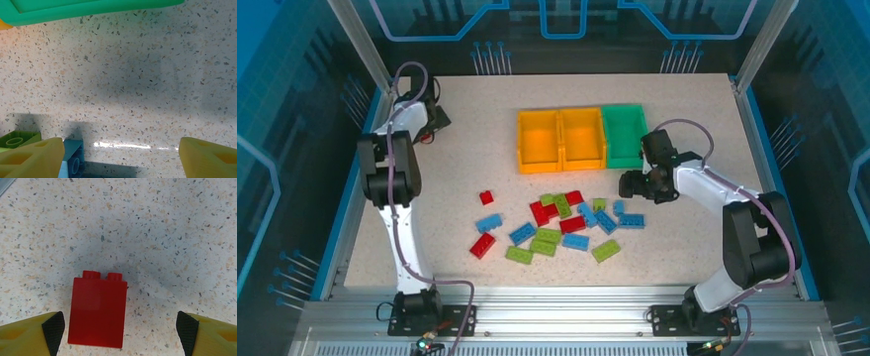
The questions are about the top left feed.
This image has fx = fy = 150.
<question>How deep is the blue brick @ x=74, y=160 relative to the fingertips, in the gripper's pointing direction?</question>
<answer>1.8 cm.</answer>
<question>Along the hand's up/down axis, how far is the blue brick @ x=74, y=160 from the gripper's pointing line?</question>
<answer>Down: 3.9 cm.</answer>
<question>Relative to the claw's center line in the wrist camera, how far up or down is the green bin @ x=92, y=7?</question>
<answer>Up: 7.9 cm.</answer>
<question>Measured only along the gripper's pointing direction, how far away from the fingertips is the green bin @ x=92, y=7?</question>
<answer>3.6 cm.</answer>
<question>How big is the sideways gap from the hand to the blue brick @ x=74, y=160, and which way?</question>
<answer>Left: 4.1 cm.</answer>
